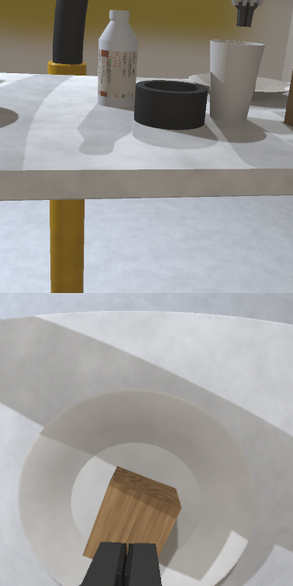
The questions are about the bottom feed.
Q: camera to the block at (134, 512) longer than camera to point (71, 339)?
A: No
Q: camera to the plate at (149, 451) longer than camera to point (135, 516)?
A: Yes
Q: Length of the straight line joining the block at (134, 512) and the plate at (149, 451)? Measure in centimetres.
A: 5.9 centimetres
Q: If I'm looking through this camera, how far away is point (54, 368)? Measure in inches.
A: 9.1 inches
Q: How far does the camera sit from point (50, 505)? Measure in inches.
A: 9.4 inches
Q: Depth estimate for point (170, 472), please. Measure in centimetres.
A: 23.9 centimetres
